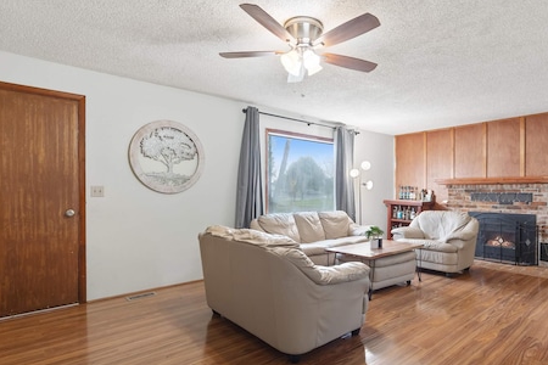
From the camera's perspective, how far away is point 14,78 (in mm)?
3362

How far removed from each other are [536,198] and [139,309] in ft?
19.3

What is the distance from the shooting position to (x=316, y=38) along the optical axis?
8.22 ft

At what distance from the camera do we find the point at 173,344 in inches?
102

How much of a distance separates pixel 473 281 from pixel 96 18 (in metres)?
4.91

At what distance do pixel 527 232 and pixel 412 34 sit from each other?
429 cm

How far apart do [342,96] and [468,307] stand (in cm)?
297

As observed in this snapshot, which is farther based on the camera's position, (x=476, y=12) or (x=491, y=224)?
(x=491, y=224)

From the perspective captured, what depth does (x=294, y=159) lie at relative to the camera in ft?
17.8

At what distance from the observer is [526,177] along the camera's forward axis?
4.94 metres

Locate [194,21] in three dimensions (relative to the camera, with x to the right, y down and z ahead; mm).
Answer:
(-589, -1226, 2569)

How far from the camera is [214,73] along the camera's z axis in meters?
3.68

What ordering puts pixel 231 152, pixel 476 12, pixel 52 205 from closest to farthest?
pixel 476 12
pixel 52 205
pixel 231 152

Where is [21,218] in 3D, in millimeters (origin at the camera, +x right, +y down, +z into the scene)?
(-2398, 351, 3379)

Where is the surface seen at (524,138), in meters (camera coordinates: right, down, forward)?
(4.26, -0.75, 5.09)

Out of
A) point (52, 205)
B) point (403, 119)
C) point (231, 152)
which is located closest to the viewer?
point (52, 205)

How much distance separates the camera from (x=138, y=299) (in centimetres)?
370

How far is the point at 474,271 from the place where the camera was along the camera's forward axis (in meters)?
4.51

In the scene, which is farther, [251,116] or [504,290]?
[251,116]

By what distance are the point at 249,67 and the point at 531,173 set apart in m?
4.94

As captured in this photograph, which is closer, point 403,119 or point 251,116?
point 251,116

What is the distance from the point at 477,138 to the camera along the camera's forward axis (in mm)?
5728

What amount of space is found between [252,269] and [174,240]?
6.87 feet
